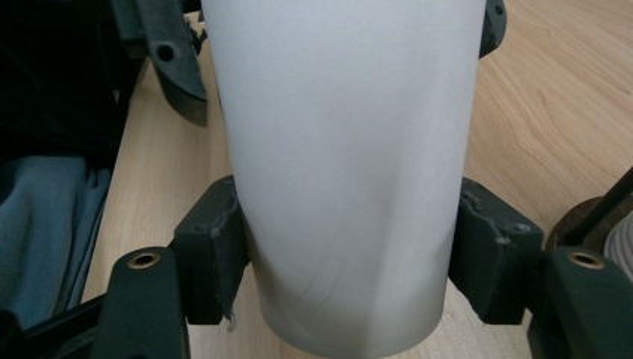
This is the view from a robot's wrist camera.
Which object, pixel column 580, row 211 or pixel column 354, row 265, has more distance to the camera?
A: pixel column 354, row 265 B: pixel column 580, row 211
B: pixel column 580, row 211
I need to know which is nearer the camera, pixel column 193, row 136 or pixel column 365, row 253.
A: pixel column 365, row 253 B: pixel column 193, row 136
A: pixel column 365, row 253
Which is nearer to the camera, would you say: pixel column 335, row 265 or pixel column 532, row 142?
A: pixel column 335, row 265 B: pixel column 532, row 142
A: pixel column 335, row 265
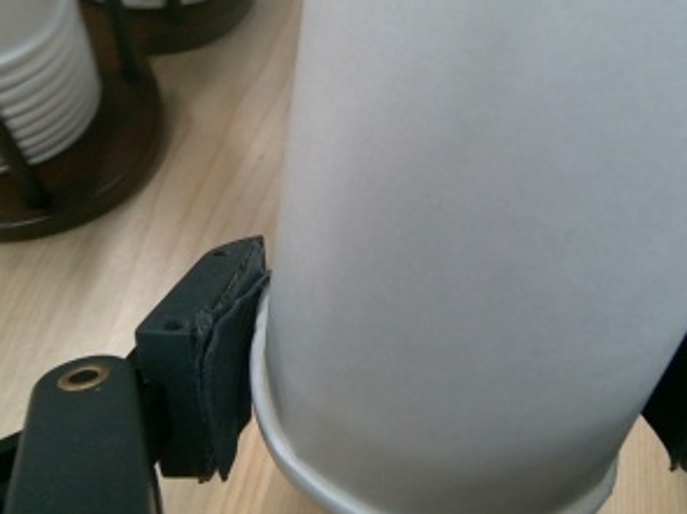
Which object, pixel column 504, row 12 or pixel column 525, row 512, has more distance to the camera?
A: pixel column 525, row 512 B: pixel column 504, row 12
A: pixel column 525, row 512
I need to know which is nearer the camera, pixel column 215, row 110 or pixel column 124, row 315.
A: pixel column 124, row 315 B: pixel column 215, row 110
A: pixel column 124, row 315
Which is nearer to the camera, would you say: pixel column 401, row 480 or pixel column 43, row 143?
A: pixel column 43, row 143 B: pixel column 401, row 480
B: pixel column 401, row 480
